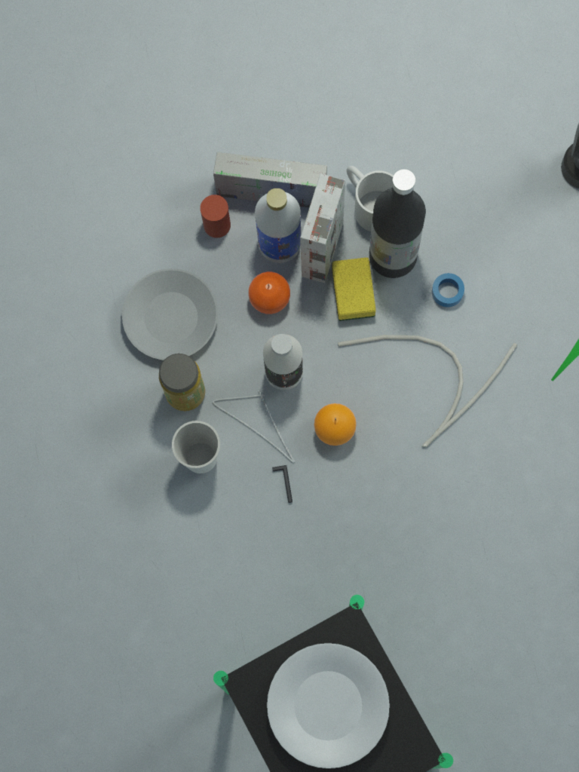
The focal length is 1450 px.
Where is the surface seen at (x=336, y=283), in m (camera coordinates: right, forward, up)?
(0.073, 2.239, 0.157)

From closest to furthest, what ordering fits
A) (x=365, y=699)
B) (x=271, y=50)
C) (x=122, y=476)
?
(x=365, y=699) → (x=122, y=476) → (x=271, y=50)

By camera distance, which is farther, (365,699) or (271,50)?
(271,50)

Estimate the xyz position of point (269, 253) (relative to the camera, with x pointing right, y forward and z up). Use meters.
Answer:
(-0.031, 2.252, 0.205)

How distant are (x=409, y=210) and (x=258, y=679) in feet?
2.250

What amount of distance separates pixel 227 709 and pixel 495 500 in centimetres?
50.3

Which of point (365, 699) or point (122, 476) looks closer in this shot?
point (365, 699)

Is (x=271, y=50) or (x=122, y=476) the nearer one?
(x=122, y=476)

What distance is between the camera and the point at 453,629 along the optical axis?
213.2 cm

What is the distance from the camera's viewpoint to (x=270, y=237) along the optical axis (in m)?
2.178

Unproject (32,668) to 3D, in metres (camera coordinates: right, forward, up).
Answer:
(-0.376, 2.129, -0.413)

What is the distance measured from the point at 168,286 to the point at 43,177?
279 mm

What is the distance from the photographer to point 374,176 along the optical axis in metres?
2.250

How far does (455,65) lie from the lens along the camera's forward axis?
2.364 m

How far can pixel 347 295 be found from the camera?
2234mm

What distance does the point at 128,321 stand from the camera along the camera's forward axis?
2.244 metres

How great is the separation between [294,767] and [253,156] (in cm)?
92.4

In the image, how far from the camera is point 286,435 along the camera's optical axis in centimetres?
221.2

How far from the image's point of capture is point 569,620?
213.2 centimetres

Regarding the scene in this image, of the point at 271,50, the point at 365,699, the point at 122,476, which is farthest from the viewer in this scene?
the point at 271,50

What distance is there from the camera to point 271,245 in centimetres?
221.2

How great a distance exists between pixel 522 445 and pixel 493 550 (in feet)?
0.551

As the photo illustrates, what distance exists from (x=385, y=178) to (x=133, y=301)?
0.434m
